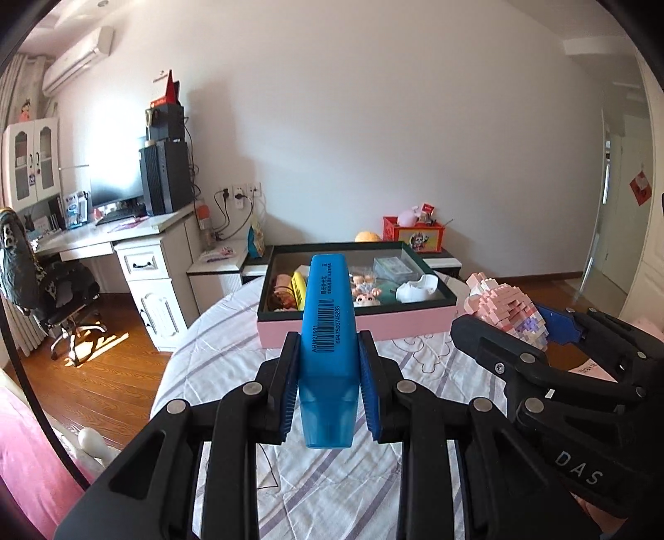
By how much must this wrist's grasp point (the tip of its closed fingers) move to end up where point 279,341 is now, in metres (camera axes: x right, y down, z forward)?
(-0.061, 0.056, 0.200)

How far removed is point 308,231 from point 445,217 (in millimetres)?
918

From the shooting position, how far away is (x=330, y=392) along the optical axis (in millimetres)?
95

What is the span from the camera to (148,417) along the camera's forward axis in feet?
2.704

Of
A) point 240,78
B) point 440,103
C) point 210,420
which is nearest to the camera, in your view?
point 210,420

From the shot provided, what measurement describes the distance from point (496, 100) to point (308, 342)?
2.062 meters

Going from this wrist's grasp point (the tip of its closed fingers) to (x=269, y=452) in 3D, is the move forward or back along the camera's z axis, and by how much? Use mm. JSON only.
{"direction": "forward", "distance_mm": 64}

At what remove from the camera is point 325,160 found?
1.365 meters

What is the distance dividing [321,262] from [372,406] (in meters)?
0.086

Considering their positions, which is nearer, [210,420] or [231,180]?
[210,420]

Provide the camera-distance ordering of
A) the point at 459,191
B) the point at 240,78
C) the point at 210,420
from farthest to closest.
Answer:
the point at 459,191 > the point at 240,78 > the point at 210,420

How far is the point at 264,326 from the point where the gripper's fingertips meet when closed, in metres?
0.206

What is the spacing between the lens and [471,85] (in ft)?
3.808

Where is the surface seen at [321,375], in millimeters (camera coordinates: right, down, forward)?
(-2, 40, 96)

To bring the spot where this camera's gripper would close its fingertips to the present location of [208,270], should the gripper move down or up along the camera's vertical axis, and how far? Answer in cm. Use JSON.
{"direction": "up", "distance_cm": 5.0}

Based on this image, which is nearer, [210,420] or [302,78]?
[210,420]

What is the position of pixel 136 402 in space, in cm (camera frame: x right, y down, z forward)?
(-93.3, 63.7, 87.9)

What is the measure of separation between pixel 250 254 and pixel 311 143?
0.711 meters

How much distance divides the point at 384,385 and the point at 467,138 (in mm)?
1812

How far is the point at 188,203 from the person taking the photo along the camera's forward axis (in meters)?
1.251

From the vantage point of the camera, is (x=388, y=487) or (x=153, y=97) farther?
(x=153, y=97)

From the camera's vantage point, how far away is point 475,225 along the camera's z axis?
1600mm

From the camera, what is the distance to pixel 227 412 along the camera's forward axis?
6.4 centimetres

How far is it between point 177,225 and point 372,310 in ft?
3.716

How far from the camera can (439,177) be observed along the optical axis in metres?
1.444

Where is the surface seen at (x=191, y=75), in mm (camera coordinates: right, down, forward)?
(-816, -1194, 1034)

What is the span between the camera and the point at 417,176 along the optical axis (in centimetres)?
143.5
